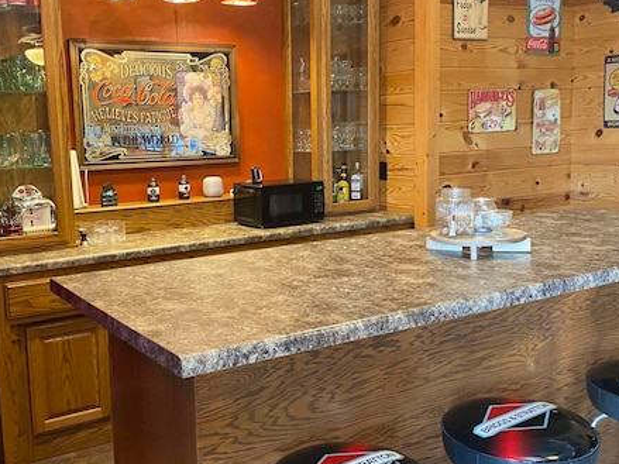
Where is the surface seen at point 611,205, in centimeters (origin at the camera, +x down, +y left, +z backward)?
(-16, -183, -445)

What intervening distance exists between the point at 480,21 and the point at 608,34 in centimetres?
85

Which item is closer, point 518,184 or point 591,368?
point 591,368

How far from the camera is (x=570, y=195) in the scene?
466 centimetres

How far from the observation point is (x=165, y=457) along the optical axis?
5.72 feet

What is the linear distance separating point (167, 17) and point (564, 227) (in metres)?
2.29

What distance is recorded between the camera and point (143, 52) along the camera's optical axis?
364cm

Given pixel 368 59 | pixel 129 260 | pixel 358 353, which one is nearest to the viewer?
pixel 358 353

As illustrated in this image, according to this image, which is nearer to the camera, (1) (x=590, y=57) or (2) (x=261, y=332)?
(2) (x=261, y=332)

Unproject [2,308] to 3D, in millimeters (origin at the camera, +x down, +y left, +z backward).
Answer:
(319, 1285, -2912)

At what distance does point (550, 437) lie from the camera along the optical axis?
1.67 metres

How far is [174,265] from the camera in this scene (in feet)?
6.95

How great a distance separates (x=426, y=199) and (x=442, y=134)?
38 centimetres

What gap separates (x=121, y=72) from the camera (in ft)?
11.7

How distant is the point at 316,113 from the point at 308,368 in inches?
95.9

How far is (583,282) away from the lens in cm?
189

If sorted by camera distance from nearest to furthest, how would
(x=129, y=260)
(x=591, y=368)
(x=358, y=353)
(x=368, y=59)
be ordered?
(x=358, y=353), (x=591, y=368), (x=129, y=260), (x=368, y=59)

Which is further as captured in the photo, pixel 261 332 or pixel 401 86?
pixel 401 86

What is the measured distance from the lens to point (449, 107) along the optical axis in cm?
403

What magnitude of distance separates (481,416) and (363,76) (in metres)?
2.63

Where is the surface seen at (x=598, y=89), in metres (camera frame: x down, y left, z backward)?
(-0.87, -1.75, -4.43)

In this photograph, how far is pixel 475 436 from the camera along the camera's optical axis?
5.60ft

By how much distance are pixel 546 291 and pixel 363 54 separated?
2511mm
